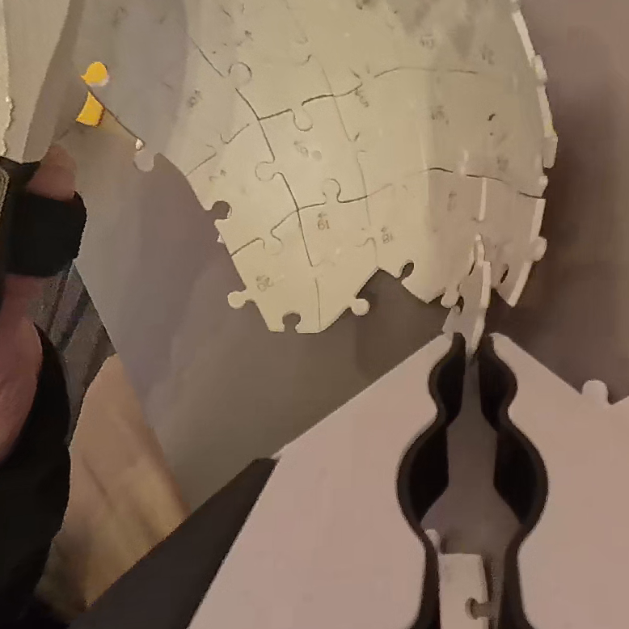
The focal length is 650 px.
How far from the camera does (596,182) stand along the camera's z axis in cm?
15.1

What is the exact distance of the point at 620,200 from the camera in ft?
0.475

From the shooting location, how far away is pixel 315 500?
0.088 m

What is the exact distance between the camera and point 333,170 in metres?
0.212

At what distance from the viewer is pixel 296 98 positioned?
20.8cm

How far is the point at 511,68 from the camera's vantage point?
14.8 cm

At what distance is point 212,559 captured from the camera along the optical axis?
0.080 meters

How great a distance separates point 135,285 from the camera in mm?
408
